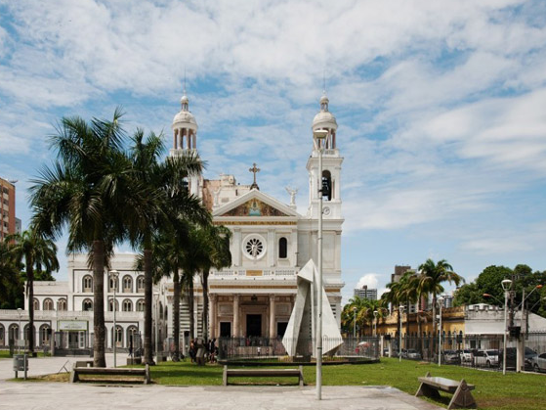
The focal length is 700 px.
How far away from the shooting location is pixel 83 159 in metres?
25.5

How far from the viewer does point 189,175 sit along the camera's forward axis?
1174 inches

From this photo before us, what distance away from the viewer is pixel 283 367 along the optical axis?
108 ft

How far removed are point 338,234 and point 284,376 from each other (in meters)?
51.6

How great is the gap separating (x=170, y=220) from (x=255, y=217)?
4293 centimetres

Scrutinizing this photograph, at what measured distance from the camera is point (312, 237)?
73828mm

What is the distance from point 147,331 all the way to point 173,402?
14.1 m

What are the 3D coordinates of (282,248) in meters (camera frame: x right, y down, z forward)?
(1.02, 4.50, 72.86)

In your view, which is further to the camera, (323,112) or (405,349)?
(323,112)

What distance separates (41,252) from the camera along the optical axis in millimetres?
53215

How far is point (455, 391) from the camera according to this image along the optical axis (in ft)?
50.7

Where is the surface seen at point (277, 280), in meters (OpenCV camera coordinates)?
(0.46, 7.21, 66.71)

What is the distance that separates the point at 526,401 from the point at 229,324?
5426 centimetres

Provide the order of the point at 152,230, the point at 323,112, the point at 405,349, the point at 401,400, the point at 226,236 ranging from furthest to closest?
the point at 323,112 → the point at 405,349 → the point at 226,236 → the point at 152,230 → the point at 401,400

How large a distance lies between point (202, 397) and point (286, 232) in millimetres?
54921

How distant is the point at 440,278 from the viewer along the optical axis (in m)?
56.8

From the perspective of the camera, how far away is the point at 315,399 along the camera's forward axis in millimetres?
17149

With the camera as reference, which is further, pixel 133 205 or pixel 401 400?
pixel 133 205

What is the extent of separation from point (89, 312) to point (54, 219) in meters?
52.9

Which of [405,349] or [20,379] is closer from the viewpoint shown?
[20,379]

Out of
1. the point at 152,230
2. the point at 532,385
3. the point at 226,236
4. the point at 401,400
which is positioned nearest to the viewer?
the point at 401,400

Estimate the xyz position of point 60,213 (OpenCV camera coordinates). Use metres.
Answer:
(-7.79, 0.32, 25.25)

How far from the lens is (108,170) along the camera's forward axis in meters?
25.4
